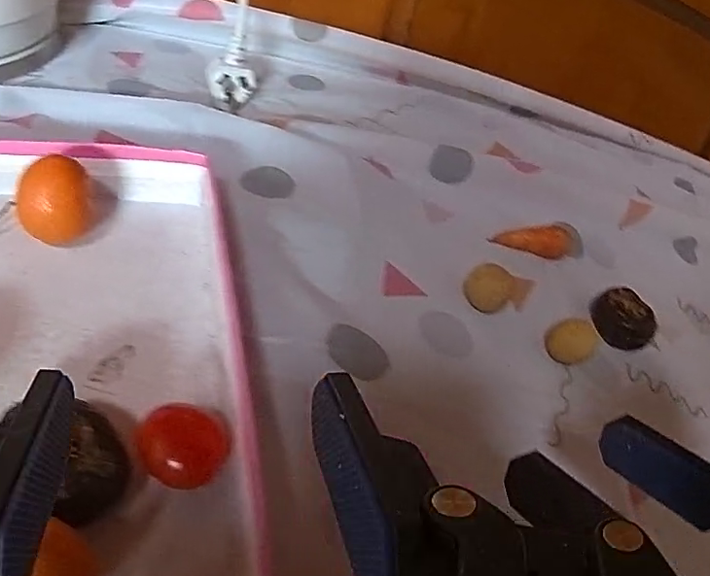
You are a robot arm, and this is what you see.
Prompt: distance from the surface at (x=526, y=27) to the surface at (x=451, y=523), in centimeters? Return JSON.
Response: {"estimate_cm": 50.9}

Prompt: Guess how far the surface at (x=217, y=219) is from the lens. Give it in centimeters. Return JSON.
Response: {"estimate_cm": 25.3}

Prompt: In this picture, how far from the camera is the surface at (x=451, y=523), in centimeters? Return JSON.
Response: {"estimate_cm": 8.0}

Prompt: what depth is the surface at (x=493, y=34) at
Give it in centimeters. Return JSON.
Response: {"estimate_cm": 49.7}

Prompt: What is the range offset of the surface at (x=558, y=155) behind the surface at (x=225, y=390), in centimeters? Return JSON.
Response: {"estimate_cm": 25.7}

